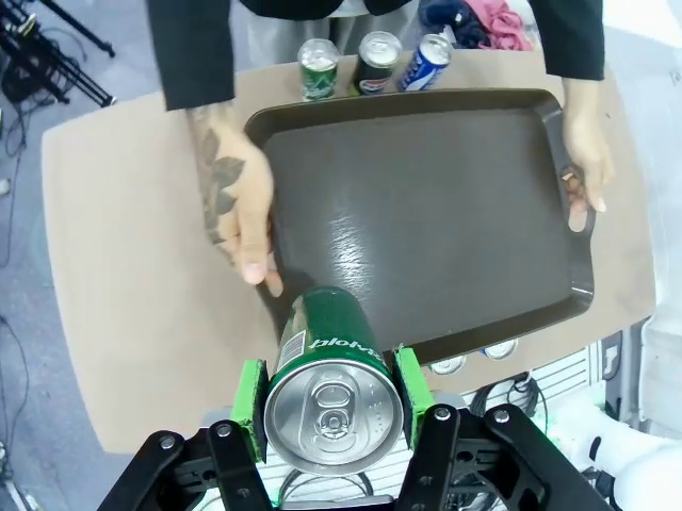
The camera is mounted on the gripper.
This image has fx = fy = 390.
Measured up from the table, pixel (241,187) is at 10.2 in.
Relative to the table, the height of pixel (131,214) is 0.0 in.
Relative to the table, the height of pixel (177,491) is 19.3 in.
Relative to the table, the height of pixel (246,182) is 10.2 in.
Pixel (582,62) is 11.3 in above the table.
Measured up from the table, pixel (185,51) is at 11.4 in.
